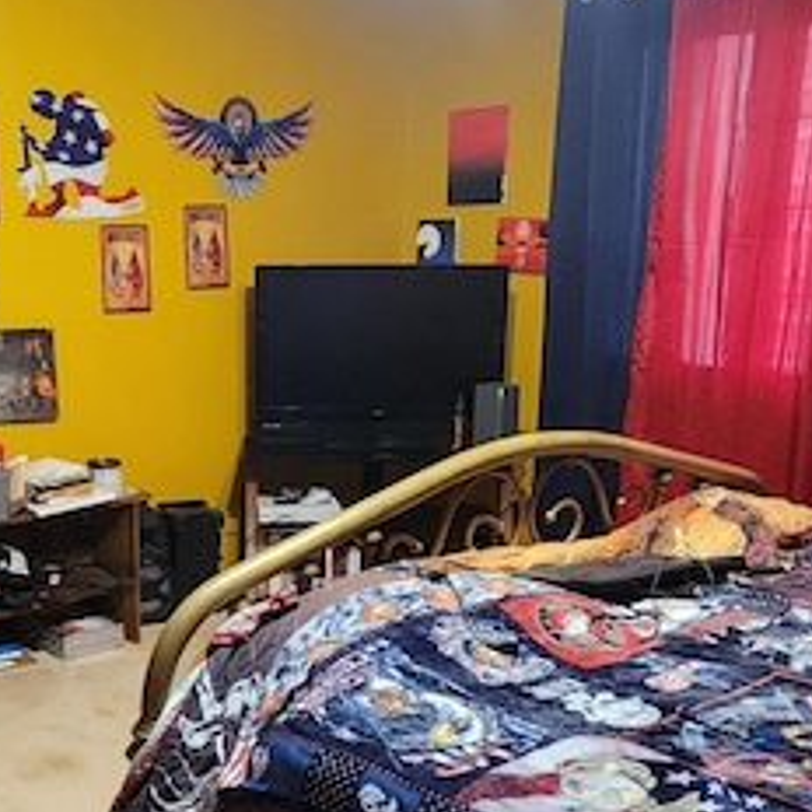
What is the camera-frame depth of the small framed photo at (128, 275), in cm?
394.1
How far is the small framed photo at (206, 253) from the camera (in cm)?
411.7
